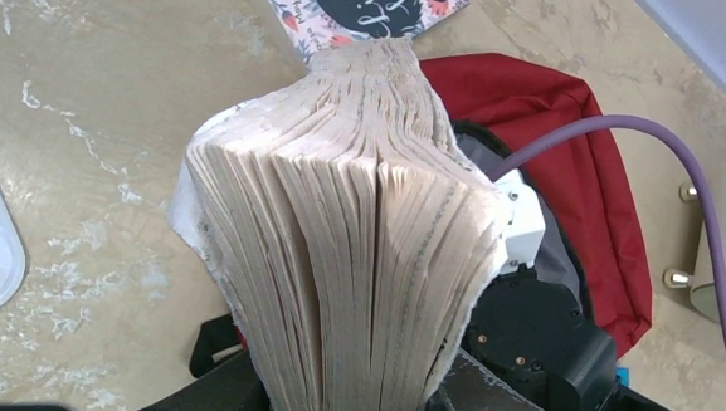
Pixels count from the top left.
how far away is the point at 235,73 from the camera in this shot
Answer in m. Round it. I'd say 0.44 m.
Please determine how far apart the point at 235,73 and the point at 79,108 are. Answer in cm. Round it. They're about 12 cm apart.
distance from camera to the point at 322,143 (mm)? Depth: 84 mm.
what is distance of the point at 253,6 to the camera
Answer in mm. Close to 452 mm.
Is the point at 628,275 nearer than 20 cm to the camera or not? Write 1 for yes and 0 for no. 0
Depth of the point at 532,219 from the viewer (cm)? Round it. It's about 32 cm away.
